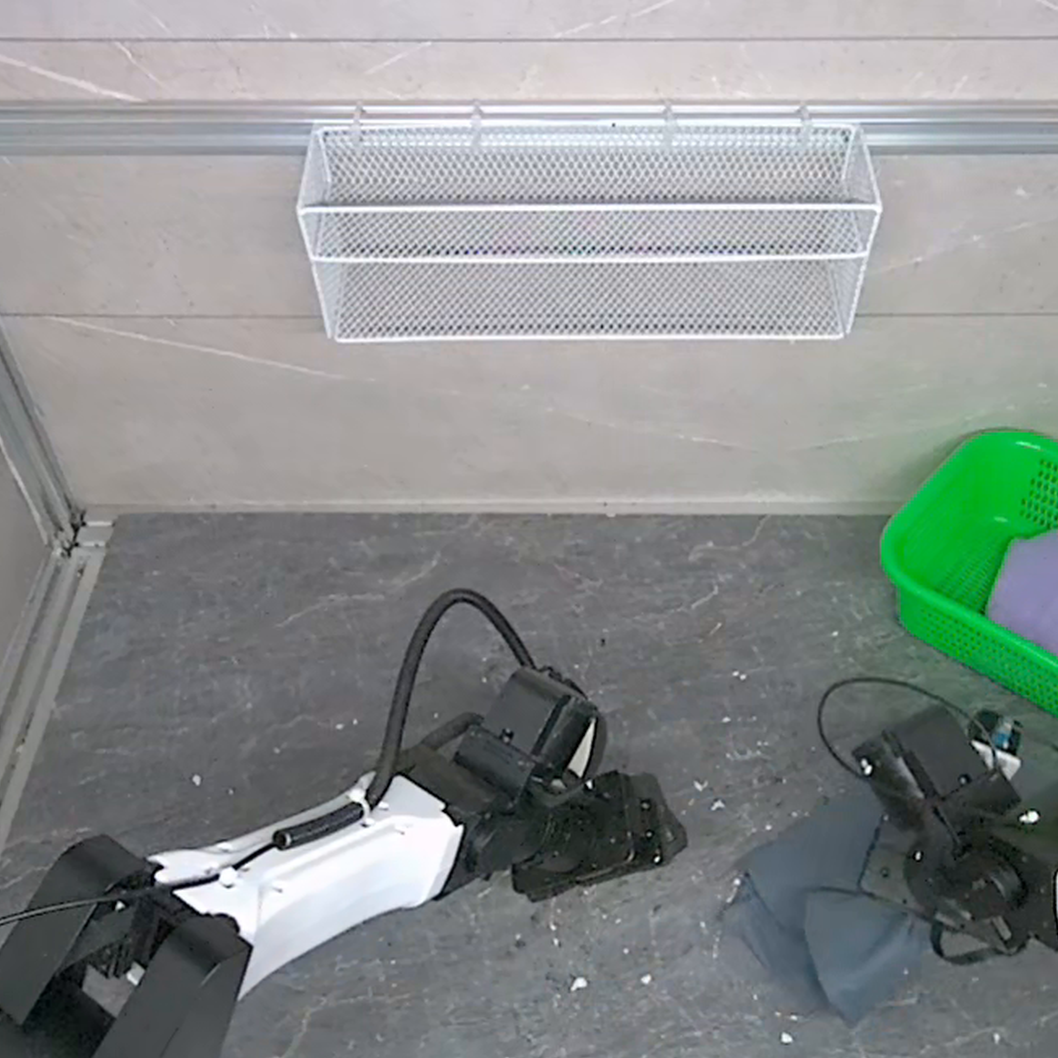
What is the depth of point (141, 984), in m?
0.466
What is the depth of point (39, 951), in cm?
48.3
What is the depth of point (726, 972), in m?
0.920
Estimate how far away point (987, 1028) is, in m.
0.889
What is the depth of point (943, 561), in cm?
117.8
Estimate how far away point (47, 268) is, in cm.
104.3
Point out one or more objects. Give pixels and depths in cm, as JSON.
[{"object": "white wire mesh shelf", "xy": [394, 251], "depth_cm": 95.2}]
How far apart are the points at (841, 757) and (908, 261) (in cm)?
44.2
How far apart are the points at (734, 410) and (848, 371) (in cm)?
11.6
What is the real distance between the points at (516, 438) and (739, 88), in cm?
40.7
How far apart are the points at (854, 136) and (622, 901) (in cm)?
62.8
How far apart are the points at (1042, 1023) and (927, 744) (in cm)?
34.5
